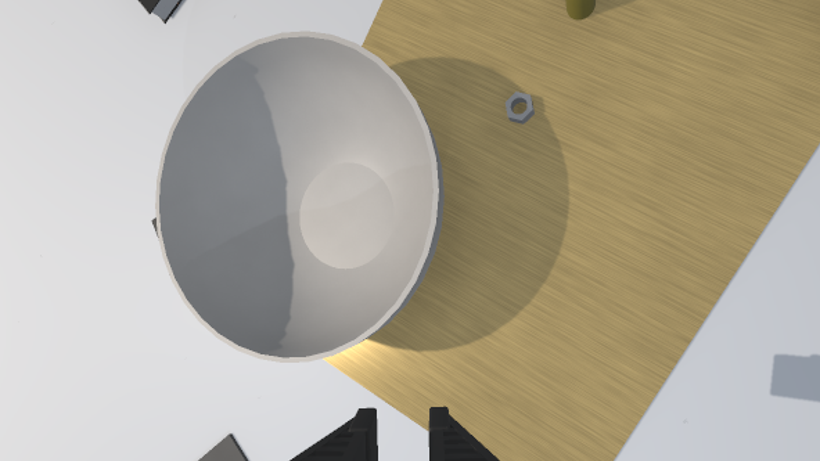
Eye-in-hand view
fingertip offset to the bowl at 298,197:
Left 9.0 centimeters; up 9.5 centimeters; forward 22.0 centimeters.
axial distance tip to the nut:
17.3 centimeters.
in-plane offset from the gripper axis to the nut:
Right 6.0 centimeters; up 15.0 centimeters.
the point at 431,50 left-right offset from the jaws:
Right 0.8 centimeters.
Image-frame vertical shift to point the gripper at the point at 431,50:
Up.
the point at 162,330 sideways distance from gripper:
Left 21.8 centimeters.
